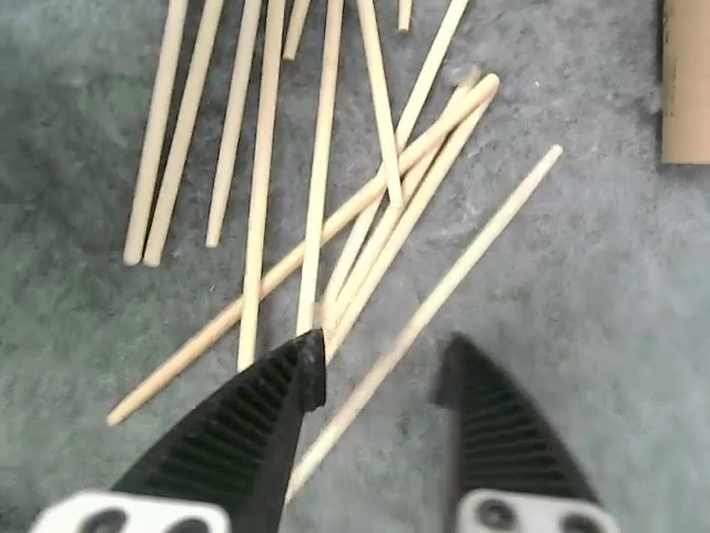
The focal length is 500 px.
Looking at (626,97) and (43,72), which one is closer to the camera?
(43,72)

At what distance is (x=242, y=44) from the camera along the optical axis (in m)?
0.178

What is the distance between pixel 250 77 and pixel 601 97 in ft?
0.480

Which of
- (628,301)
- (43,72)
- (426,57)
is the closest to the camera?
(43,72)

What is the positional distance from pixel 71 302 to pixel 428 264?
0.133m

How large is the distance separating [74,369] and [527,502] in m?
0.165

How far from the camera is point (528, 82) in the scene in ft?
0.678

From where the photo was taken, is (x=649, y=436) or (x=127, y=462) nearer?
(x=127, y=462)

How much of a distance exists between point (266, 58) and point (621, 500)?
247 mm

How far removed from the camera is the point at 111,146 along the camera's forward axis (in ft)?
0.575

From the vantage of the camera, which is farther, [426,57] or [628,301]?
[628,301]

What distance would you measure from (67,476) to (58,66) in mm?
145

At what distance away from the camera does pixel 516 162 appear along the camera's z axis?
20.9 centimetres

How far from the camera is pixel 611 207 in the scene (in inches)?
8.66

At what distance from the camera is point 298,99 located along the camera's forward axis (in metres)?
0.188

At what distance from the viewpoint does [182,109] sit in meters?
0.176

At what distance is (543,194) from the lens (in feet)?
0.697

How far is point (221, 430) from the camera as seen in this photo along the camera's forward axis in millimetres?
93

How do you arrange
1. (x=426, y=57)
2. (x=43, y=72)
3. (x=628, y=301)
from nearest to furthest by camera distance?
(x=43, y=72), (x=426, y=57), (x=628, y=301)

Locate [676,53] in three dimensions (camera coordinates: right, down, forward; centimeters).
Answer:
(13.0, -8.9, 20.9)

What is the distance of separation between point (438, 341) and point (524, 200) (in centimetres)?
6.9

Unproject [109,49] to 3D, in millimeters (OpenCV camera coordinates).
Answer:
(-89, -75, 173)

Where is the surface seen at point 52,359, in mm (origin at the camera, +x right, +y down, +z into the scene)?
(-111, 33, 178)
